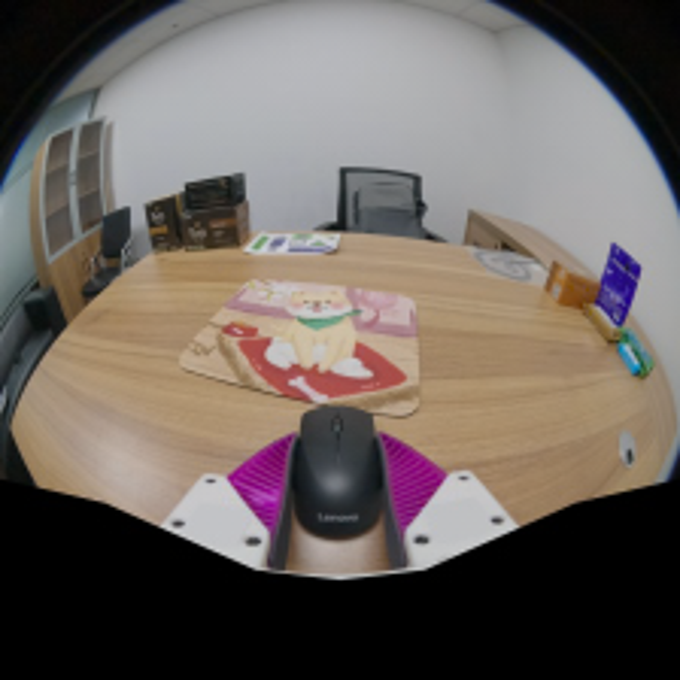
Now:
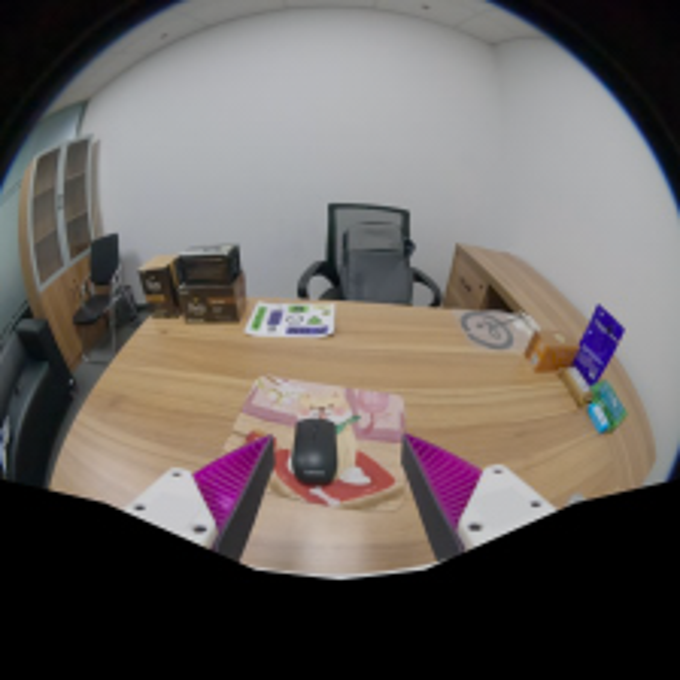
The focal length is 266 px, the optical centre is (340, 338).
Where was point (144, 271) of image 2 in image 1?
[150, 204]
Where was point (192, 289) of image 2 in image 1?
[195, 214]
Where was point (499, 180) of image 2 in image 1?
[510, 155]
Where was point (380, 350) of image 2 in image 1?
[388, 265]
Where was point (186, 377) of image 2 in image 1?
[175, 287]
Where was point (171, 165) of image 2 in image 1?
[184, 140]
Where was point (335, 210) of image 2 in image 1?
[346, 174]
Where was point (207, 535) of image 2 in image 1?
on the gripper
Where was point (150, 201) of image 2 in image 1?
[162, 176]
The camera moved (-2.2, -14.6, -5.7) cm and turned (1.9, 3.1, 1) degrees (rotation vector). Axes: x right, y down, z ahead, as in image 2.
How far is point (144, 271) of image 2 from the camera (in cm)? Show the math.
In image 1: (150, 204)
Lens distortion: too large to triangulate
Estimated depth ≈ 49.8 cm
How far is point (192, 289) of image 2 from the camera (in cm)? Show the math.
In image 1: (195, 214)
Lens distortion: too large to triangulate
Estimated depth ≈ 52.7 cm
